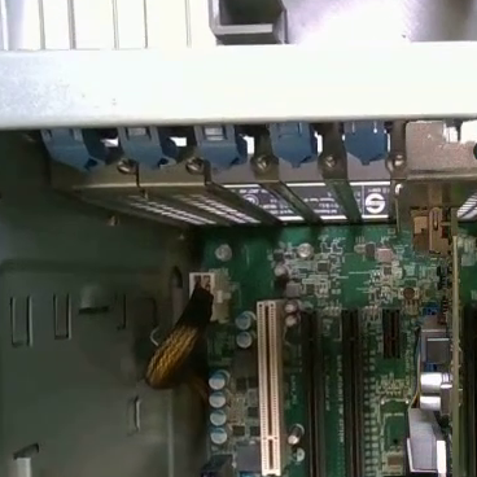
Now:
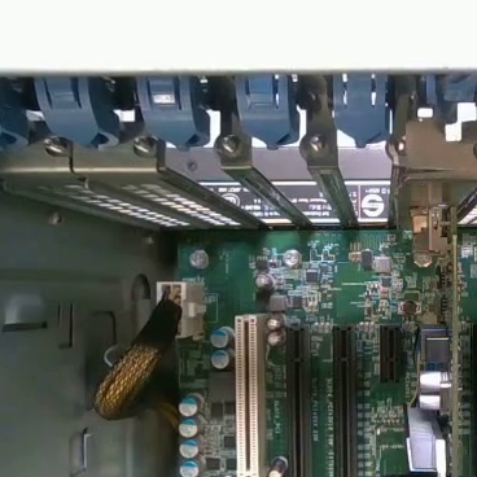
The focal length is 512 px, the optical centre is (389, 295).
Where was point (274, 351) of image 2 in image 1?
[290, 332]
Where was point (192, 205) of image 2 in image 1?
[223, 208]
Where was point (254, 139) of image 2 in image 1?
[281, 159]
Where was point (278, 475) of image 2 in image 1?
[295, 439]
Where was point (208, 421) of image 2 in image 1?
[233, 394]
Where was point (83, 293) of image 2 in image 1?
[133, 283]
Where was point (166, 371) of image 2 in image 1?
[199, 350]
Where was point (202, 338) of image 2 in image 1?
[228, 322]
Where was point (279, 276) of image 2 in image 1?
[294, 267]
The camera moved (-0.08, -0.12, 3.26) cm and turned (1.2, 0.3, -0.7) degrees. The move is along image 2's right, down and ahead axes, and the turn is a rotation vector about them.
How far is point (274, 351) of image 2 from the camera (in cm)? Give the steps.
In image 1: (290, 332)
Lens distortion: small
Without the rotation = (290, 332) rotated by (-1.2, -0.3, 0.7) degrees = (287, 342)
Shift in x = 287 - 274 = 13 px
Pixels from centre = 287 - 389 = -102 px
Depth = (focal length * move right - pixels from centre * move ahead) / shift = (512 * (-0.08) - (-102) * 3.26) / 13 = (-40.96 - (-332.52)) / 13 = 291.56 / 13 = 22.4 cm
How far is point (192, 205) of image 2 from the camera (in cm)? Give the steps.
In image 1: (223, 208)
Lens distortion: small
Without the rotation = (223, 208) rotated by (-1.2, -0.3, 0.7) degrees = (222, 217)
Shift in x = 222 - 192 = 30 px
Pixels from centre = 222 - 389 = -167 px
Depth = (focal length * move right - pixels from centre * move ahead) / shift = (512 * (-0.08) - (-167) * 3.26) / 30 = (-40.96 - (-544.42)) / 30 = 503.46 / 30 = 16.8 cm
